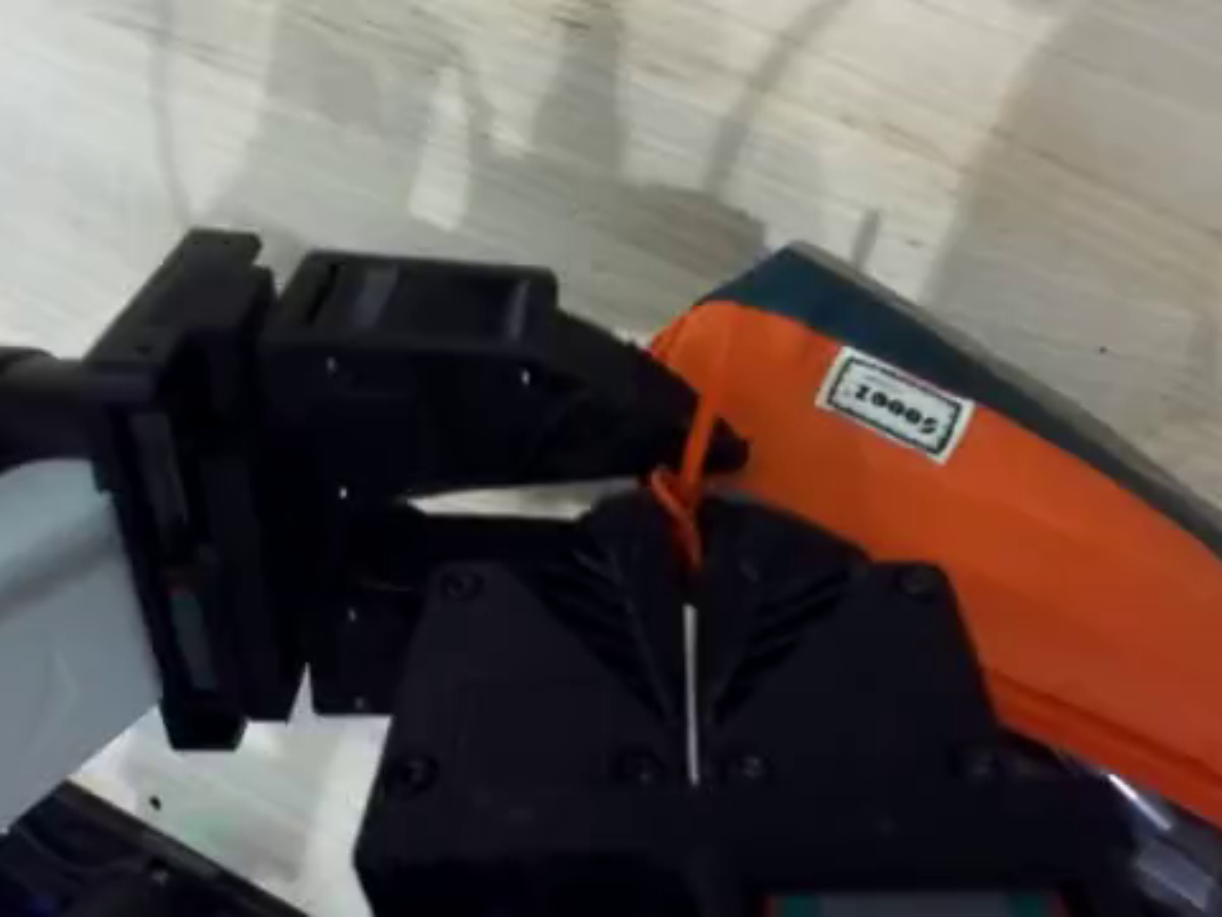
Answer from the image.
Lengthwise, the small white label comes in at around 4 centimeters.
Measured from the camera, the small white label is 24 centimeters away.
